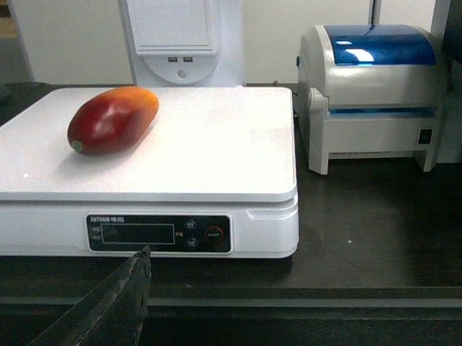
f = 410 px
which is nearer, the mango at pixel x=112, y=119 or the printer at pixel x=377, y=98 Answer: mango
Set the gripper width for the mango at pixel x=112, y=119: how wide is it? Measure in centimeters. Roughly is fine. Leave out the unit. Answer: 6
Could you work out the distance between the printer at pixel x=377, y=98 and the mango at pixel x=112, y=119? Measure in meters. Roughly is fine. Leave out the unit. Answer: 0.30
